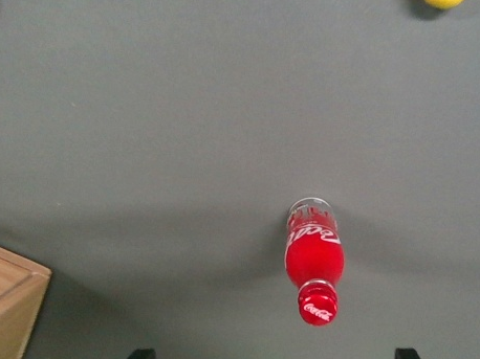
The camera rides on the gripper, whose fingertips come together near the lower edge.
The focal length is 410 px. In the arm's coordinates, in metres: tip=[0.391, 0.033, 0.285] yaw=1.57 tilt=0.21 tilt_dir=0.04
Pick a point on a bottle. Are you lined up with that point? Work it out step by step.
Bottle: pixel (313, 256)
Spot straight below the gripper: (285, 177)
Offset right in the image ≈ 0.025 m
Offset up in the image ≈ -0.035 m
Image right, in the arm's axes = (cos(yaw), sin(yaw)) = (cos(1.57), sin(1.57)) = (0.001, 1.000)
Image up, in the arm's axes = (-sin(yaw), cos(yaw)) = (-1.000, 0.001)
Move = offset right · image right + offset up · image up = 0.025 · (0.001, 1.000) + (-0.035) · (-1.000, 0.001) = (0.035, 0.025) m
Target = tip + move = (0.391, 0.033) + (0.035, 0.025) = (0.426, 0.058) m
Distance to move = √(0.035² + 0.025²) = 0.043 m
Lined up (within 0.02 m)? 0.043 ≥ 0.02, so no
